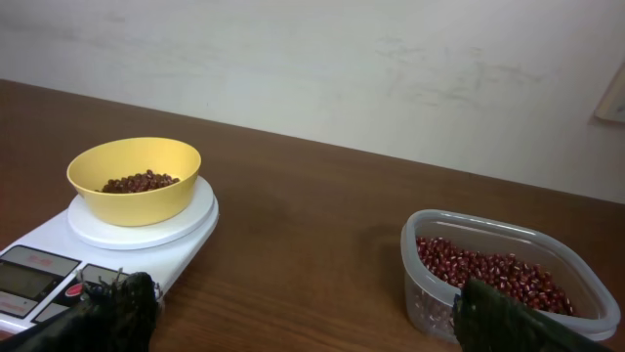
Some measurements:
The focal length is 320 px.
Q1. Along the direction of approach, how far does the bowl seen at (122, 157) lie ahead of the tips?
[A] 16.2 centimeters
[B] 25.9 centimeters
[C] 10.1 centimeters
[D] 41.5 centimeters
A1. [B] 25.9 centimeters

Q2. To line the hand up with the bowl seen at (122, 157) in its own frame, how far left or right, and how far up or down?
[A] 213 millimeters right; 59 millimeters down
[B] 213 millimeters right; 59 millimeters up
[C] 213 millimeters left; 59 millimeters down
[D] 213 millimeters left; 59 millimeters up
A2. [C] 213 millimeters left; 59 millimeters down

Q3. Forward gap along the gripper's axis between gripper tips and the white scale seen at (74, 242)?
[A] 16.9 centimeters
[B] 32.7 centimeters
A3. [A] 16.9 centimeters

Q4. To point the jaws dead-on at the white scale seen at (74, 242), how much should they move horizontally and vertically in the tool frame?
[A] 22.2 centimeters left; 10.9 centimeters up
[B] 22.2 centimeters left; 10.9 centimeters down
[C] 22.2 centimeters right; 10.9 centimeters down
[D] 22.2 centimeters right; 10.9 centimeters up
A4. [B] 22.2 centimeters left; 10.9 centimeters down

